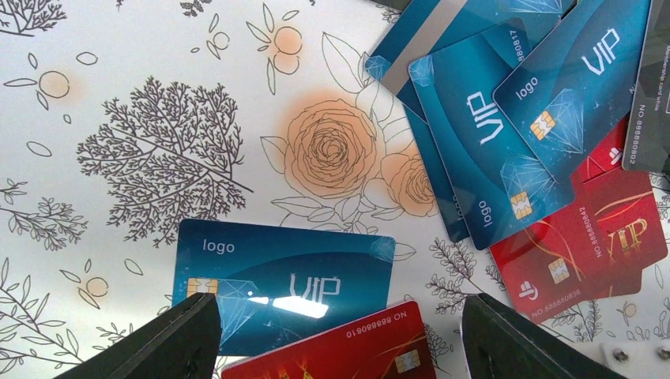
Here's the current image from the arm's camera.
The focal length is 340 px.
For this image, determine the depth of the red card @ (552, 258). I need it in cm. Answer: 15.7 cm
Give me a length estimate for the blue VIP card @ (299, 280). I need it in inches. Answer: 3.4 in
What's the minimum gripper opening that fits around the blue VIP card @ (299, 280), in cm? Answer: 4.9 cm
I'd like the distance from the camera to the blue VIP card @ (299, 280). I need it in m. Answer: 0.138 m
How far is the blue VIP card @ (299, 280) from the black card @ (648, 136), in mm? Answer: 173 mm
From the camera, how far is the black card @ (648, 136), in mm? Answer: 158 mm
